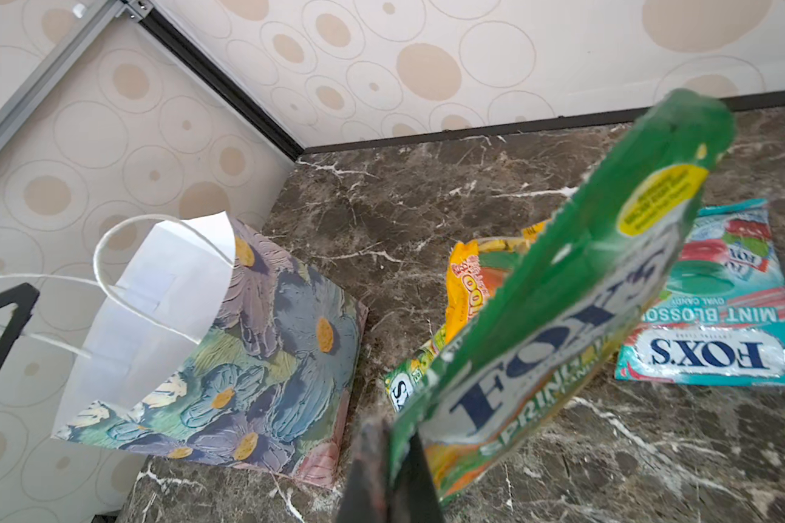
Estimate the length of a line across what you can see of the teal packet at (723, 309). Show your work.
True size ≈ 14.7 cm
Edges: (722, 384), (725, 206)
Size in the image = √((725 - 722)² + (384 - 206)²) = 178 px
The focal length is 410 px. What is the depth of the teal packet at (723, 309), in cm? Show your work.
Distance = focal length × true size / size in the image = 410 × 14.7 / 178 = 33.9 cm
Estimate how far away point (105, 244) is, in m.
0.702
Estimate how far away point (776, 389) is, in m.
0.310
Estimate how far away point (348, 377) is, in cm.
49.7
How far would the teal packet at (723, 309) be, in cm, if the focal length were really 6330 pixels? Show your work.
Distance = focal length × true size / size in the image = 6330 × 14.7 / 178 = 522.8 cm
